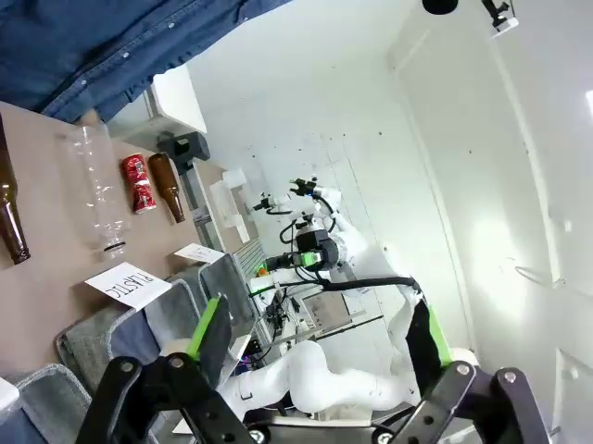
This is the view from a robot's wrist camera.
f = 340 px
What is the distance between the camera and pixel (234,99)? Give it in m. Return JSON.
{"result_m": 3.65}
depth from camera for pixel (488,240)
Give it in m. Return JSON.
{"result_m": 2.89}
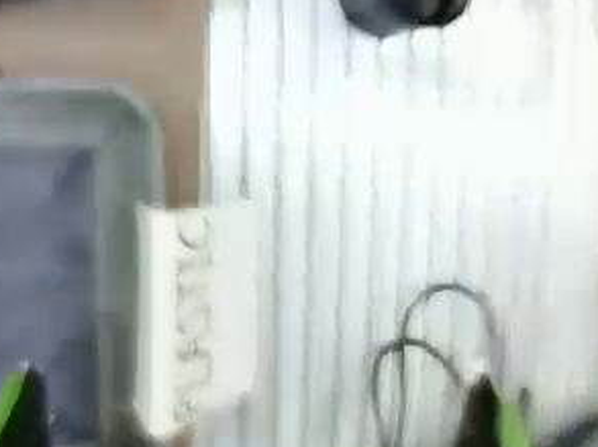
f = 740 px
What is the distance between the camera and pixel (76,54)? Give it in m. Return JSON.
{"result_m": 0.44}
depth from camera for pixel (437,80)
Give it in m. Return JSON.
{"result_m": 0.67}
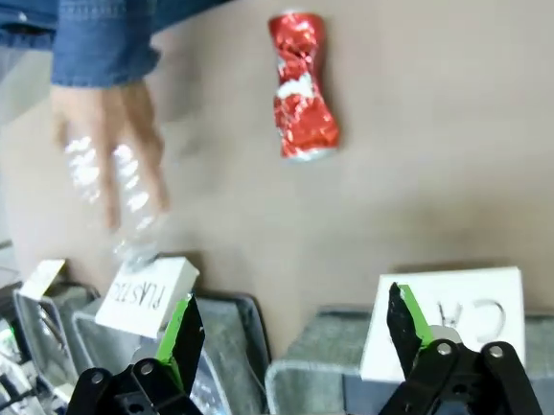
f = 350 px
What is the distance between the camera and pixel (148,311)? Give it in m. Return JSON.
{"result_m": 0.37}
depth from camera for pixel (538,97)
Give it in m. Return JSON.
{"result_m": 0.23}
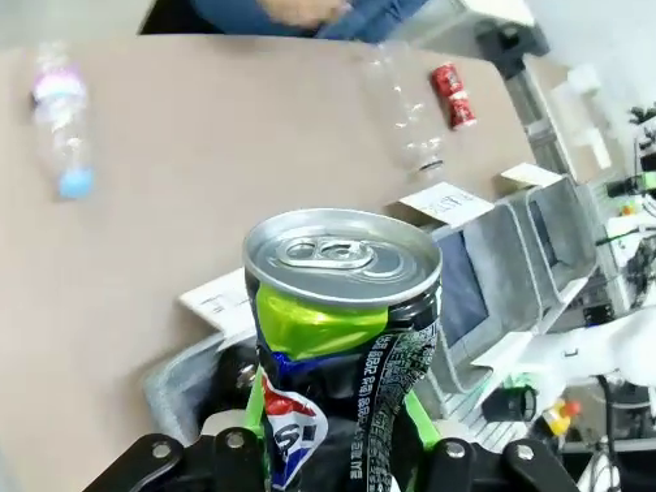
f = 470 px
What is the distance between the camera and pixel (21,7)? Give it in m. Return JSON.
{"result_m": 1.21}
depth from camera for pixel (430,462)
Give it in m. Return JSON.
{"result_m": 0.10}
